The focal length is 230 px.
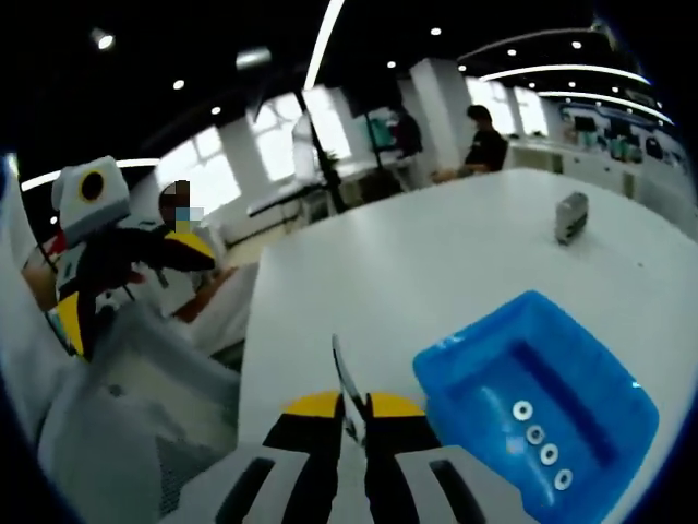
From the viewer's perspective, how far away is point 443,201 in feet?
1.807

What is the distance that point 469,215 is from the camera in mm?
432

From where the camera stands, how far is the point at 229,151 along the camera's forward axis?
3.193m

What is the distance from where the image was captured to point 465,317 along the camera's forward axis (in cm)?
21.9

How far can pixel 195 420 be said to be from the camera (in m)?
0.156

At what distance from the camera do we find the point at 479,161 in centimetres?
160.8

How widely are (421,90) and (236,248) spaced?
4.330 m

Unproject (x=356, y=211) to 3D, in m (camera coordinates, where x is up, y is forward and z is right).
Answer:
(0.199, 0.669, 0.012)

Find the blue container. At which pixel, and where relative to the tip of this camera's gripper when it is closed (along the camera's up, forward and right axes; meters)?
[447, 367], offset (0.000, 0.018, 0.063)

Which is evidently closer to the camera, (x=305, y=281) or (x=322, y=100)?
(x=305, y=281)

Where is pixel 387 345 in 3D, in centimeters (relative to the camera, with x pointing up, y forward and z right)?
(-6.6, 22.0, 3.5)

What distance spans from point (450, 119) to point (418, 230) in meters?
3.598

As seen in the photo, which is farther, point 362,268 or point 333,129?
point 333,129

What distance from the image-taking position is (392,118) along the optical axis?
1948mm

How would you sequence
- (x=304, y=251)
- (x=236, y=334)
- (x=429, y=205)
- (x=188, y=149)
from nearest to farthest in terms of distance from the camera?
1. (x=304, y=251)
2. (x=429, y=205)
3. (x=236, y=334)
4. (x=188, y=149)

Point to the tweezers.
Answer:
(341,377)

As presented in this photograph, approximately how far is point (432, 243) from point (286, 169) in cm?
392.1

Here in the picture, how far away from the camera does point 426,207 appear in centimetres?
53.8

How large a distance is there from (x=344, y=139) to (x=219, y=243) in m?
2.896
